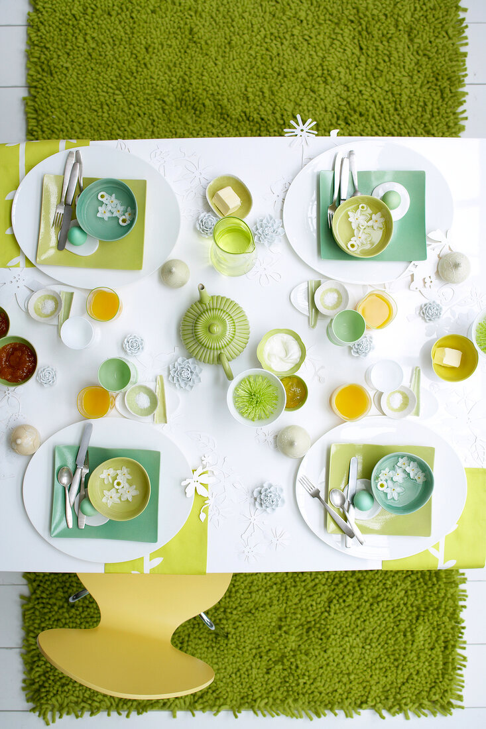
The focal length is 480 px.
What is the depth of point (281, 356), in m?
0.991
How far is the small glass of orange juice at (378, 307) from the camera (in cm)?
102.1
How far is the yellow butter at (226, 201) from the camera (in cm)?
101.3
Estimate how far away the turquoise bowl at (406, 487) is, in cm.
97.2
